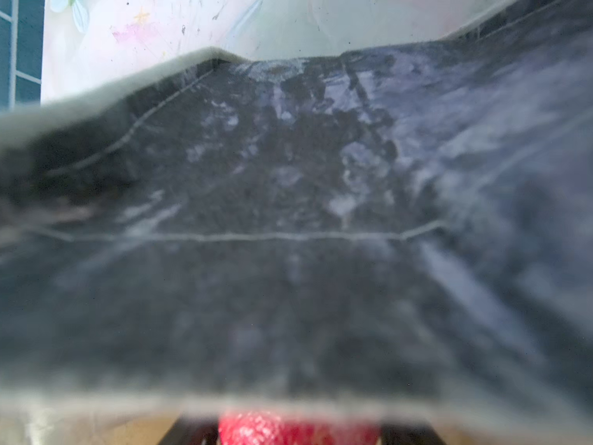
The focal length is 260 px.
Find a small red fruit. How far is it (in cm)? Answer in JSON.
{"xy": [263, 440], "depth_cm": 7.8}
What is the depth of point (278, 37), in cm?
25.1
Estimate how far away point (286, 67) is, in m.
0.130
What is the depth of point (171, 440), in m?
0.067
